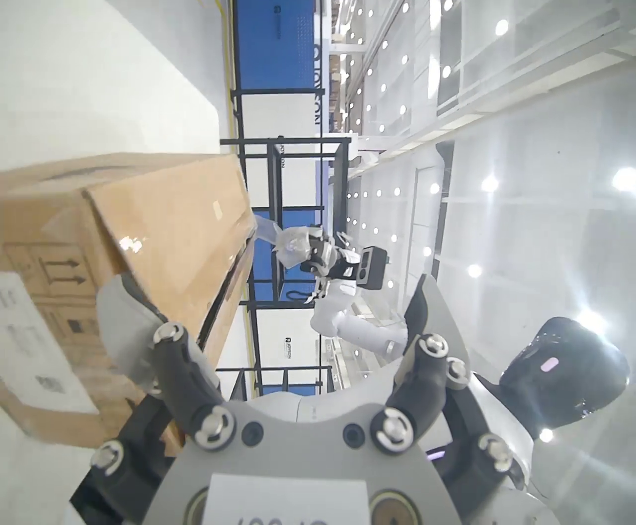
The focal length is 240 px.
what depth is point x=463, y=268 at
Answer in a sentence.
Relative to the camera, point x=463, y=268 sits at a depth of 4.31 m.
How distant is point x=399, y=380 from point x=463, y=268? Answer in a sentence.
Going straight from point x=463, y=268 to point x=399, y=380 covers 5.13 m.
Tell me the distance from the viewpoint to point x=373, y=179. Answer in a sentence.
Along the camera's viewing axis, point x=373, y=179 is 6.21 m out.
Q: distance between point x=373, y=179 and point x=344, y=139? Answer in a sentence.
The actual distance between point x=373, y=179 and point x=344, y=139 is close to 5.72 m.
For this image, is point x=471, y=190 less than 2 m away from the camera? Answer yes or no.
No.
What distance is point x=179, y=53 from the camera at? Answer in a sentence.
The distance from the camera to point x=179, y=53 is 1.61 m.
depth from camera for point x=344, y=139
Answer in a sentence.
The depth of point x=344, y=139 is 1.02 m.
